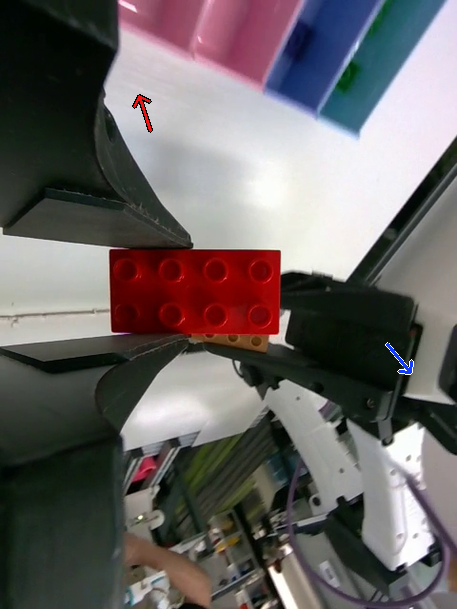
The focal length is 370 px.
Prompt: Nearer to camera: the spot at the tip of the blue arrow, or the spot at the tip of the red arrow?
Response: the spot at the tip of the blue arrow

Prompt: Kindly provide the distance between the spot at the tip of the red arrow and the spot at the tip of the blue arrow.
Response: 34.0 cm

